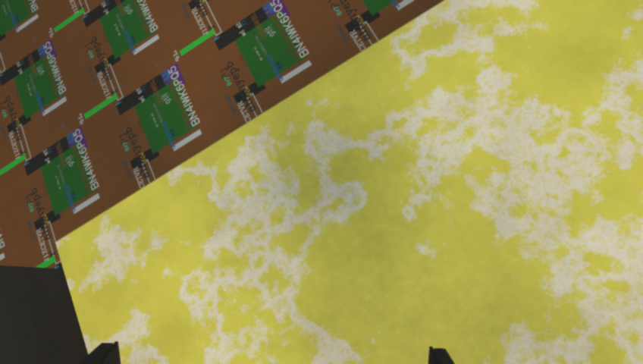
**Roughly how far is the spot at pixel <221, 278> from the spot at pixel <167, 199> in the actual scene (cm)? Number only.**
8

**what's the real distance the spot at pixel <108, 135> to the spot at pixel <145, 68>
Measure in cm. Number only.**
22

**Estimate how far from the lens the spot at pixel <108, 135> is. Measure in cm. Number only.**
133

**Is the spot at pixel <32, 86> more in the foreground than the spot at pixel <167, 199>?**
no

